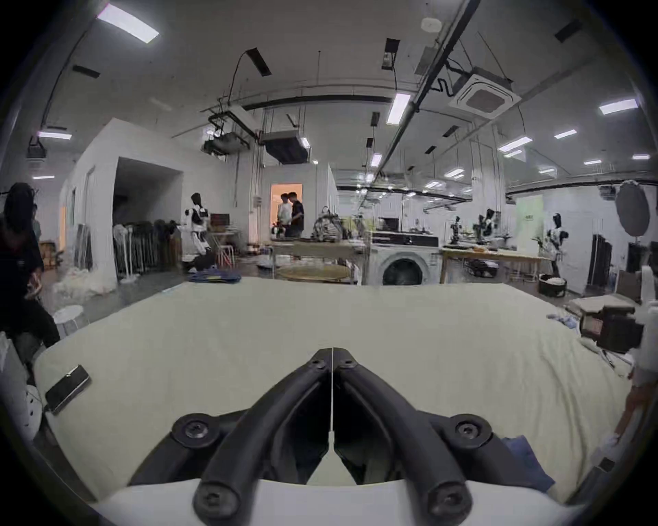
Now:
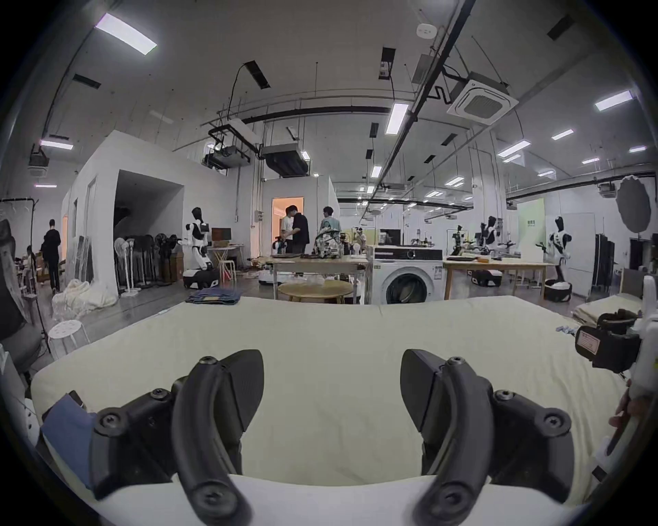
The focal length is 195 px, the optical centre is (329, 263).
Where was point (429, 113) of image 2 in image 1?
[431, 104]
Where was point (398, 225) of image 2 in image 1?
[396, 214]
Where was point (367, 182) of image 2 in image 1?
[367, 170]
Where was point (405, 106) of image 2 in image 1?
[407, 96]
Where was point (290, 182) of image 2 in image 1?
[290, 168]
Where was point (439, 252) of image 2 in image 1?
[435, 239]
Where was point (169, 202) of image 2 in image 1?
[168, 188]
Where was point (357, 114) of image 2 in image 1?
[358, 103]
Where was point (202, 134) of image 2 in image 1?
[201, 120]
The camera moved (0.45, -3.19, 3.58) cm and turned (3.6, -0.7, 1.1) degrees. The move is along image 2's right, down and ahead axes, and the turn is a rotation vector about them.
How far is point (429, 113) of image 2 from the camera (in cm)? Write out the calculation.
Same point in image 1: (431, 104)
Lens distortion: too large to triangulate
Depth by eye: about 451.6 cm
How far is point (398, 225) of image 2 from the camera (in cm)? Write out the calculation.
Same point in image 1: (396, 214)
Lens distortion: small
With the camera's turn undone = (396, 214) rotated by (-3.6, 0.7, -1.1) degrees = (397, 225)
Parallax in x = 397 - 398 = -1 px, too small to triangulate
Depth by eye: about 783.2 cm
